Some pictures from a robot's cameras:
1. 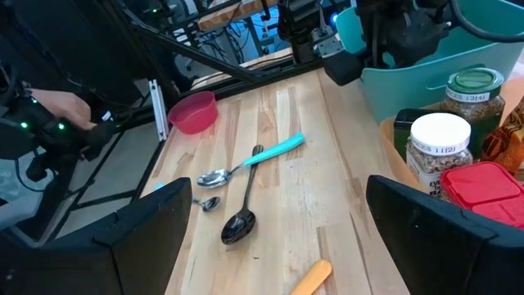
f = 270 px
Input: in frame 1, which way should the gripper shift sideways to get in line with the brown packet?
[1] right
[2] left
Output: 1
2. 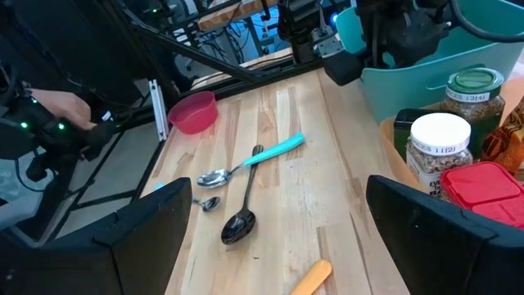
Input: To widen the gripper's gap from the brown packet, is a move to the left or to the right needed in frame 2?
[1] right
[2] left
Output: 2
